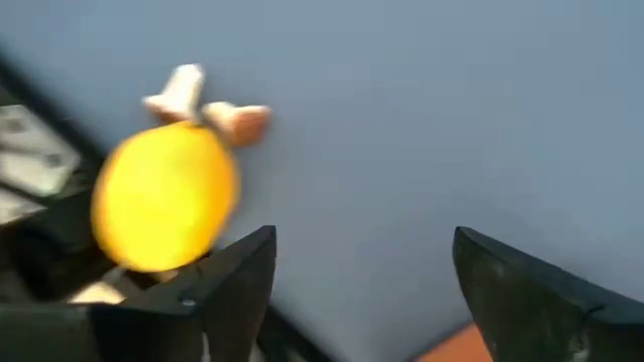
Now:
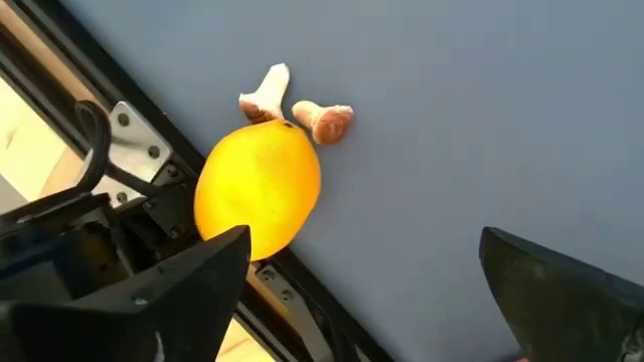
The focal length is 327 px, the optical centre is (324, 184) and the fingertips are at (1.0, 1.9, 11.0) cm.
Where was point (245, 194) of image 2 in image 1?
[149, 200]
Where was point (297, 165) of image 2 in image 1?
[207, 167]
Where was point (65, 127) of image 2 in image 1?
out of view
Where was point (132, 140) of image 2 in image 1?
[28, 147]
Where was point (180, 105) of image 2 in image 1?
[84, 108]
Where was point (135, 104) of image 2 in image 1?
[34, 107]
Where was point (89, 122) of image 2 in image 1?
out of view
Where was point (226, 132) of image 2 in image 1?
[128, 136]
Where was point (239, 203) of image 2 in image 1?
[144, 209]
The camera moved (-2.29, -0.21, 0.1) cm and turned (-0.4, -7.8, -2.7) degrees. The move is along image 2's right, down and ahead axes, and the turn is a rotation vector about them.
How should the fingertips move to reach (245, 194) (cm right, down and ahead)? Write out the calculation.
Match in image 1: (149, 200)
Lens distortion: small
With the camera's turn undone = (149, 200) rotated by (0.4, 7.8, 2.7) degrees = (202, 190)
Parallax in x = 202 - 245 = -43 px
Pixels from centre = 202 - 324 = -122 px
Depth = (focal length × move right - pixels from centre × move ahead) / parallax = (327 × (-2.29) - (-122) × 0.1) / (-43) = (-748.83 - (-12.2)) / (-43) = -736.63 / (-43) = 17.1 cm
Right of the camera = (x - centre x) × depth / focal length = (245 - 324) × 17.1 / 327 = -4.1 cm
Down from the camera = (y - centre y) × depth / focal length = (194 - 184) × 17.1 / 327 = 0.5 cm
Offset = (right, down, depth) - fingertips = (-4.1, 0.5, 17.1) - (1.0, 1.9, 11.0) = (-5.1, -1.4, 6.1) cm
Between the fingers? no
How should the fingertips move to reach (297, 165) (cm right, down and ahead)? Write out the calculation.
Match in image 1: (207, 167)
Lens distortion: small
With the camera's turn undone = (207, 167) rotated by (0.4, 7.8, 2.7) degrees = (256, 161)
Parallax in x = 256 - 297 = -41 px
Pixels from centre = 256 - 324 = -68 px
Depth = (focal length × move right - pixels from centre × move ahead) / parallax = (327 × (-2.29) - (-68) × 0.1) / (-41) = (-748.83 - (-6.8)) / (-41) = -742.03 / (-41) = 18.1 cm
Right of the camera = (x - centre x) × depth / focal length = (297 - 324) × 18.1 / 327 = -1.5 cm
Down from the camera = (y - centre y) × depth / focal length = (165 - 184) × 18.1 / 327 = -1.1 cm
Offset = (right, down, depth) - fingertips = (-1.5, -1.1, 18.1) - (1.0, 1.9, 11.0) = (-2.5, -3.0, 7.1) cm
Between the fingers? no
